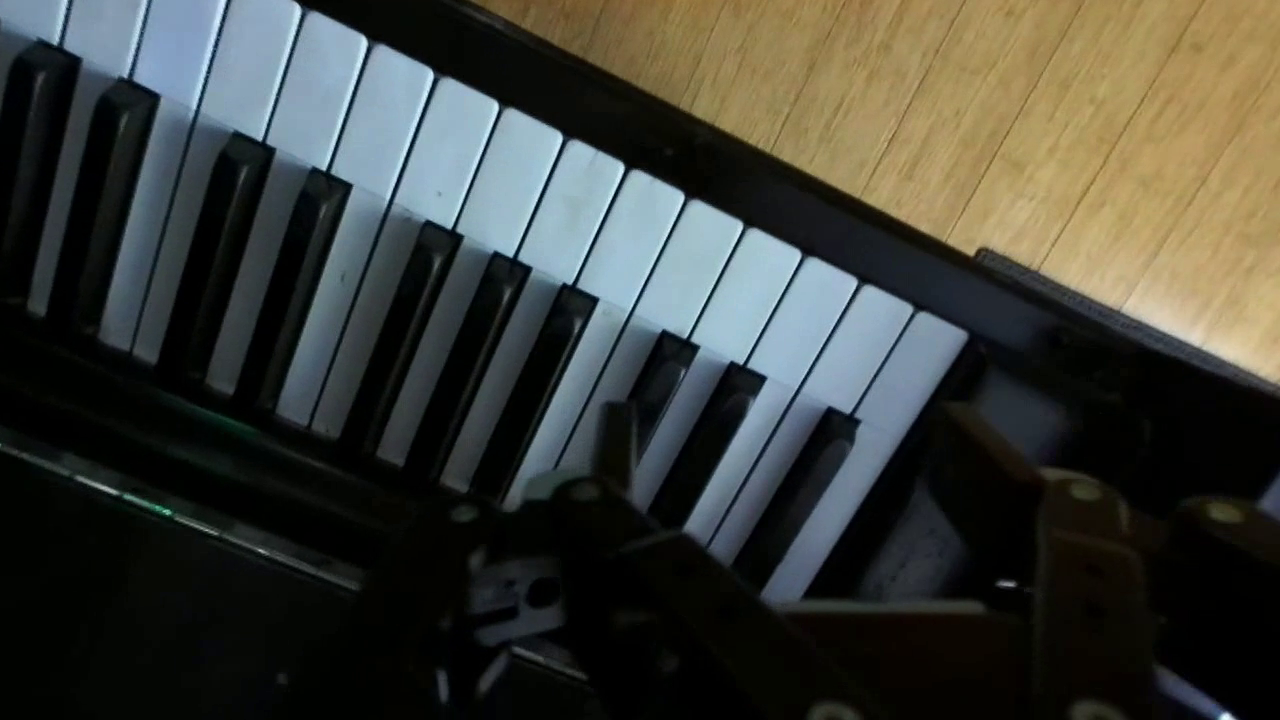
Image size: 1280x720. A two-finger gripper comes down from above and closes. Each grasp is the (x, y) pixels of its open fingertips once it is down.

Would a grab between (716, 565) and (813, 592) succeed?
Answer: No

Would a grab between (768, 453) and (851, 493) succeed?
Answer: Yes

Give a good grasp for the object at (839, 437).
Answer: [[759, 470], [847, 501]]

